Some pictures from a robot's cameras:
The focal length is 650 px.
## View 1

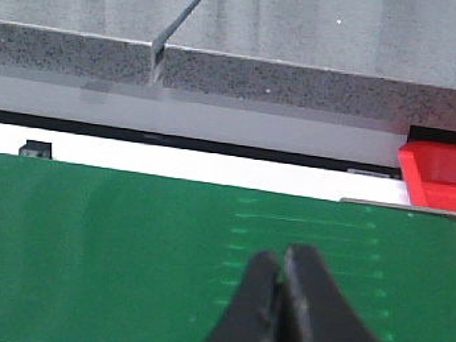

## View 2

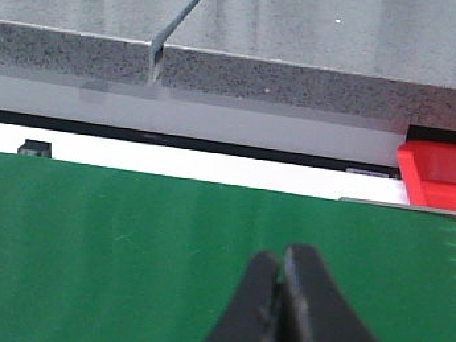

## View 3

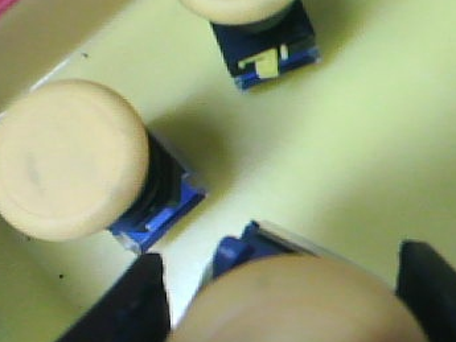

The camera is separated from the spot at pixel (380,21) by 0.23 m.
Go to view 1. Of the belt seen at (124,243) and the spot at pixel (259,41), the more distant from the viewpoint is the spot at pixel (259,41).
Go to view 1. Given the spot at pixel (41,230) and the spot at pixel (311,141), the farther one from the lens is the spot at pixel (311,141).
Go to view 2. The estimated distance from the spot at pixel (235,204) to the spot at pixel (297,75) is 0.19 m.
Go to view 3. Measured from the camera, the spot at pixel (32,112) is 0.16 m away.
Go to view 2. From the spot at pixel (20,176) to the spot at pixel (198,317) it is 0.15 m.
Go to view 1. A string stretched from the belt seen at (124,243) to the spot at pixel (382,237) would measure 0.14 m.
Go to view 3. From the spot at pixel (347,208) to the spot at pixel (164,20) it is 0.10 m.
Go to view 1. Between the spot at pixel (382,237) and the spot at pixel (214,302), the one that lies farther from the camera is the spot at pixel (382,237).
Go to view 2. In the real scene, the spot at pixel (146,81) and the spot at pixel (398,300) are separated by 0.31 m, point to point.
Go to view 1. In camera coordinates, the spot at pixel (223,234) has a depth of 0.35 m.
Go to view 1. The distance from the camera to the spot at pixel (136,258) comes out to 0.32 m.
